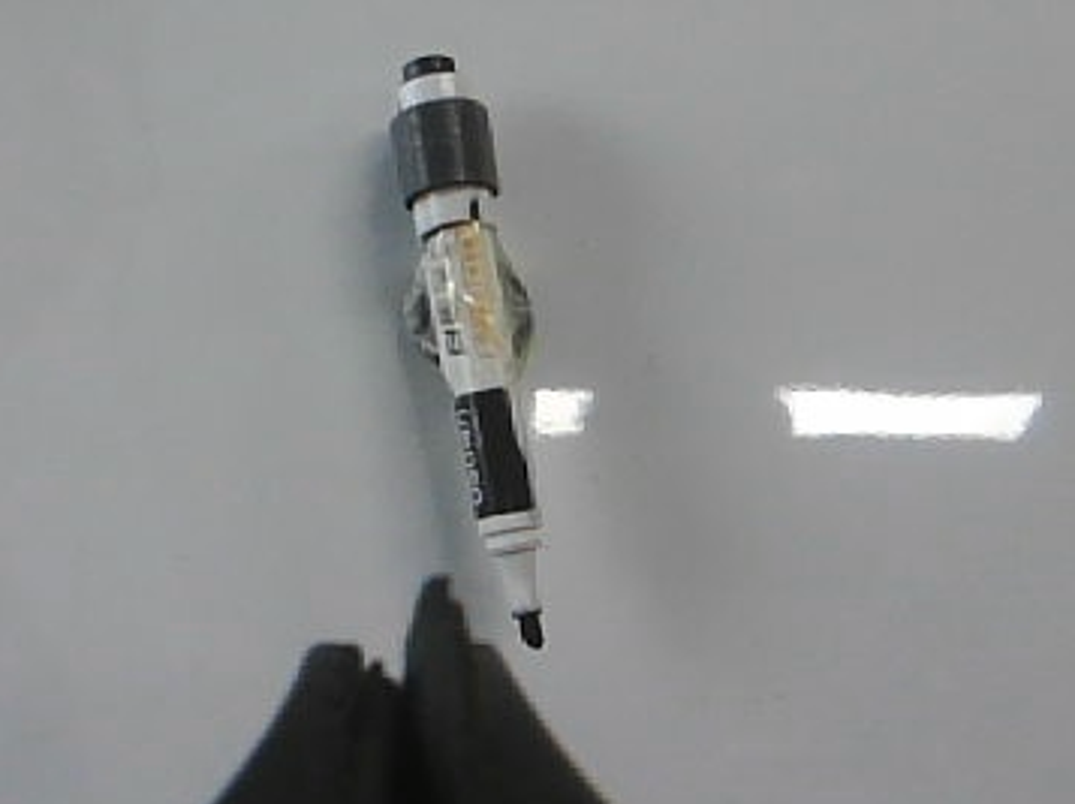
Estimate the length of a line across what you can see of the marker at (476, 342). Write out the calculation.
True size ~ 13.5 cm
Edge pixels: (435, 54), (516, 621)
Apparent size = sqrt((516 - 435)**2 + (621 - 54)**2) = 573 px
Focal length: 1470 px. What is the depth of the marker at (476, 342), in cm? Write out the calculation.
Depth = focal length * true size / apparent size = 1470 * 13.5 / 573 = 34.6 cm
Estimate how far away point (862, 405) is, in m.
0.360
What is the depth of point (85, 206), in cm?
36.7
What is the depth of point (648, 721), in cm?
35.7
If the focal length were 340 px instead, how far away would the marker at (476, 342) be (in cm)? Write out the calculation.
Depth = focal length * true size / apparent size = 340 * 13.5 / 573 = 8.0 cm
